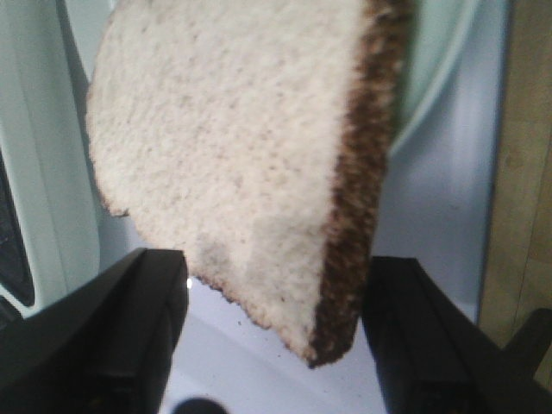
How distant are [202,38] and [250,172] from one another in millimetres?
47

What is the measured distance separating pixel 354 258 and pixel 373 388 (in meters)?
0.084

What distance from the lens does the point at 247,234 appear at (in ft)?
0.417

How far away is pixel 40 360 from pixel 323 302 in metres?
0.064

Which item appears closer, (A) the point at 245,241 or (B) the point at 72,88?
(A) the point at 245,241

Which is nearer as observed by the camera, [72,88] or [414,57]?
[414,57]

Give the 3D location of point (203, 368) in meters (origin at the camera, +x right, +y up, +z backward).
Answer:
(-0.042, -0.103, -0.242)

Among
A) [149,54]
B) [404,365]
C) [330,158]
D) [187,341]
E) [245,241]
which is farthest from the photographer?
[187,341]

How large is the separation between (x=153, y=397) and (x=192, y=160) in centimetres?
7.9

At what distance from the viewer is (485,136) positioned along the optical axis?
11.5 centimetres

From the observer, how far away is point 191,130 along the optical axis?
5.64 inches

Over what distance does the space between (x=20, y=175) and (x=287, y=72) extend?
15.8 cm

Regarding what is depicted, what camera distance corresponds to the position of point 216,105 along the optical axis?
13.3 centimetres

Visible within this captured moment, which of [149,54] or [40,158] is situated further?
[40,158]

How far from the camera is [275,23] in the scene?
11.4cm

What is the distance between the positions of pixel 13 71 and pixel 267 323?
0.549 feet

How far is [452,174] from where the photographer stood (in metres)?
0.122

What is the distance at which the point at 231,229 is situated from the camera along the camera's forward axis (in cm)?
13.3

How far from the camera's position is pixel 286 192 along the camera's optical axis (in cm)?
11.4

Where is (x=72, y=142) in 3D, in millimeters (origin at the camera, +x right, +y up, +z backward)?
(-107, 24, -224)

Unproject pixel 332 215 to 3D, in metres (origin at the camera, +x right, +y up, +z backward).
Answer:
(0.014, -0.007, -0.104)

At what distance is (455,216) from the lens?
125 millimetres

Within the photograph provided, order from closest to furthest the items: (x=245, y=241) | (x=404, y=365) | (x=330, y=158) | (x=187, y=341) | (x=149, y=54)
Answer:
(x=404, y=365), (x=330, y=158), (x=245, y=241), (x=149, y=54), (x=187, y=341)
